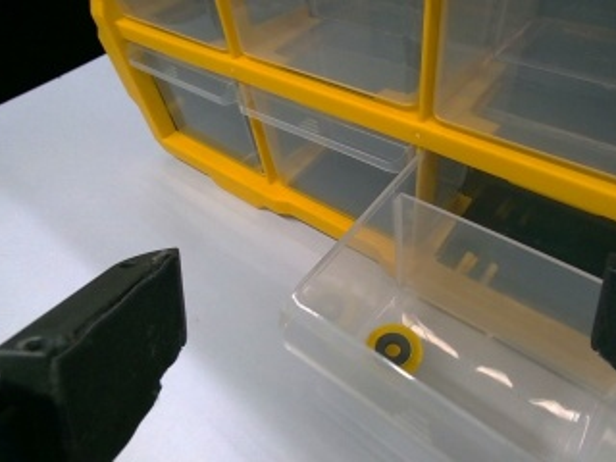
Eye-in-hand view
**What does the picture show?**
A yellow-framed drawer organizer stands on a pale surface with one clear drawer pulled out, holding a small round yellow and grey part, between black gripper fingers.

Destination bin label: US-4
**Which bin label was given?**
The bin label given is US-4.

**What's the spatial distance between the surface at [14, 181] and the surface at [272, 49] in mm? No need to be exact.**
Just about 313 millimeters.

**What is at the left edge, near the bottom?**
A black gripper finger.

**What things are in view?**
A yellow-framed organizer with clear drawers, a small yellow and dark grey ring, black gripper fingers and a pale tabletop.

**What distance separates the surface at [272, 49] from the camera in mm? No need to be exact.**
220 millimeters.

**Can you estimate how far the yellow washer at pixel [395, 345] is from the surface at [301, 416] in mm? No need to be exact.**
It comes to 64 millimeters.

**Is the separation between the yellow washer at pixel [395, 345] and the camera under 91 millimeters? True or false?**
False.

